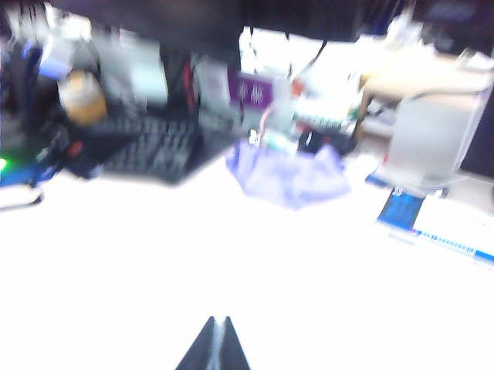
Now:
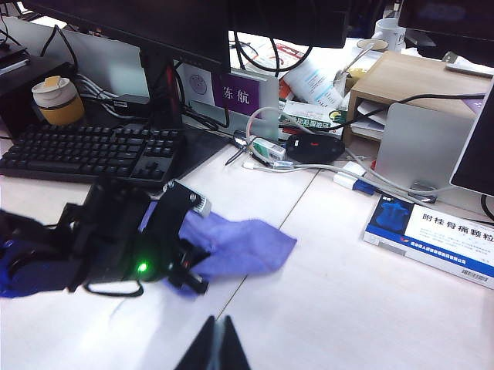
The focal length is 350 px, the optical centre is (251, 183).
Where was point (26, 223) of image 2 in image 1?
moved
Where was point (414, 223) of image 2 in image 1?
[423, 216]
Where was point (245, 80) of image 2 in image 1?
[259, 80]
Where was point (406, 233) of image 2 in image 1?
[415, 226]
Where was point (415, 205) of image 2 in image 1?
[425, 199]
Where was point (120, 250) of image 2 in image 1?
moved
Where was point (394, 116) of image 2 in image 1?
[404, 111]
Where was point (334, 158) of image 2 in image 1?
[346, 153]
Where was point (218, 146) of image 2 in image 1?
[232, 142]
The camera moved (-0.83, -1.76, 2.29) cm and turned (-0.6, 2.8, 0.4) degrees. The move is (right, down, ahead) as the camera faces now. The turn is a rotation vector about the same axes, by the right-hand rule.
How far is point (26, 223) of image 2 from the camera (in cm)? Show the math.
In image 1: it moved, so can't triangulate
Depth ≈ 33.3 cm
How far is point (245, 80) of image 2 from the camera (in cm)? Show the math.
In image 1: (259, 80)
Lens distortion: small
With the camera's turn undone = (259, 80) rotated by (0.6, -2.8, -0.4) degrees = (241, 76)
Shift in x = 241 - 245 = -4 px, too small to triangulate
Depth ≈ 65.5 cm
